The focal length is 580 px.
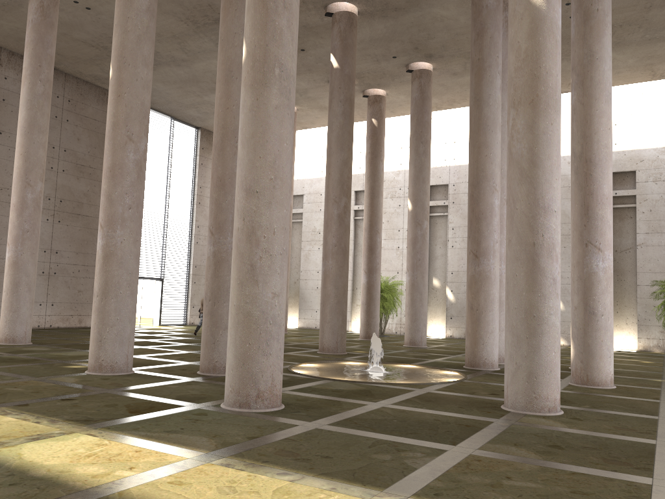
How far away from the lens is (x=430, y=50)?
20.4 meters

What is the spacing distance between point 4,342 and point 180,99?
47.4 feet

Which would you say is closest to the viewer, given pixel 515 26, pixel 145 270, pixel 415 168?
pixel 515 26

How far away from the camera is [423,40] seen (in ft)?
64.6

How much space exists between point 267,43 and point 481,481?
20.5 feet

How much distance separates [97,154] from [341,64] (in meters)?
13.2

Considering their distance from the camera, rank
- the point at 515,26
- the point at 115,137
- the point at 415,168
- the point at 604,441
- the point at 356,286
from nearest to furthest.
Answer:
1. the point at 604,441
2. the point at 515,26
3. the point at 115,137
4. the point at 415,168
5. the point at 356,286

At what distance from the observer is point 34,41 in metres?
16.5

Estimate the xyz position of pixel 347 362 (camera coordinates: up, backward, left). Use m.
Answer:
(-2.84, -14.52, -0.38)

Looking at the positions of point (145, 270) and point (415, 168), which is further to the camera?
point (145, 270)

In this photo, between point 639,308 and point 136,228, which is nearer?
point 136,228

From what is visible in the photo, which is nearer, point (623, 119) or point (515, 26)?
point (515, 26)

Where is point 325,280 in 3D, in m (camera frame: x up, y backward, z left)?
(-0.90, -16.85, 0.22)

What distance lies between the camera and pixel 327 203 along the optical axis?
56.1 ft

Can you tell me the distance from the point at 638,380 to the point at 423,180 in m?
10.5

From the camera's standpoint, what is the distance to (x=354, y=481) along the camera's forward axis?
191 inches

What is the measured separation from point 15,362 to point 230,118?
674 cm

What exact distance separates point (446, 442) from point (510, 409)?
250cm

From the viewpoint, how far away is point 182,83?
2451 cm

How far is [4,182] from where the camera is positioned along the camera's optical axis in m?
21.6

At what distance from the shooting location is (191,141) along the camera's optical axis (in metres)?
30.3

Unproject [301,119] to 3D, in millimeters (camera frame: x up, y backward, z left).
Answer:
(6493, -28719, 1538)

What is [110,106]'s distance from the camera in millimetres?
11160
